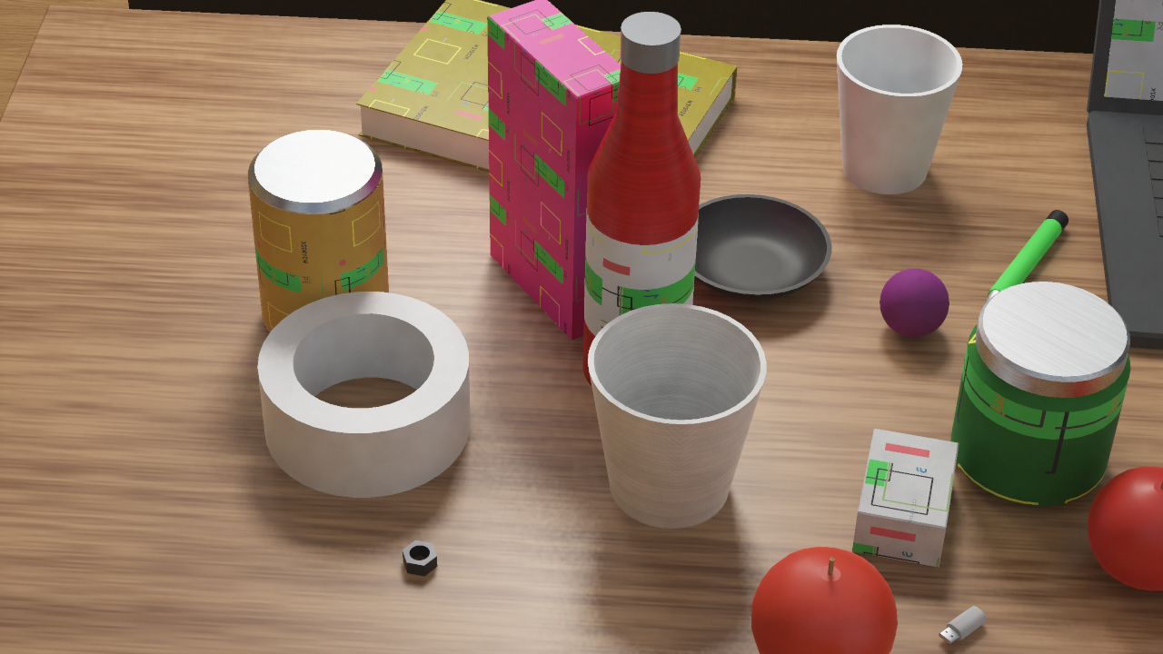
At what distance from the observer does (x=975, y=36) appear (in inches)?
69.98

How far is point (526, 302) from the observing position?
130.3 cm

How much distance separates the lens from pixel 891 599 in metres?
1.070

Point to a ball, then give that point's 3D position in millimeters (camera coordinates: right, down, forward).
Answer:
(914, 302), at (189, -14, 1259)

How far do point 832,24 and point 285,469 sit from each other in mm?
758

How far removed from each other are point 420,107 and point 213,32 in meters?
0.191

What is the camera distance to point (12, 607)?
1.120m

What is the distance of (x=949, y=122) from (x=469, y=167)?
0.317 meters

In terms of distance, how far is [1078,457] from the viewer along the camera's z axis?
1.157 m

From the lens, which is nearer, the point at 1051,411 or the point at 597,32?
the point at 1051,411

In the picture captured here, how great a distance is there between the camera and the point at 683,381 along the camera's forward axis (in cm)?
118.9

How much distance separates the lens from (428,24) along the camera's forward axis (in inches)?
58.06

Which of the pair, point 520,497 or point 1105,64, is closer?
point 520,497

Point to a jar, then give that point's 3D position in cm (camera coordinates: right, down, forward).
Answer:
(1041,393), at (23.5, 3.4, 113.0)

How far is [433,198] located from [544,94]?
200 mm

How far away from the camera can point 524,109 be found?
4.010 ft

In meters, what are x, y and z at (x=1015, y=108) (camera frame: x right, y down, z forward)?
(0.286, -0.144, 1.458)

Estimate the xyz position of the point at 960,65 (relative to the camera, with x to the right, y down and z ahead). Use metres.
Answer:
(0.231, -0.159, 1.348)
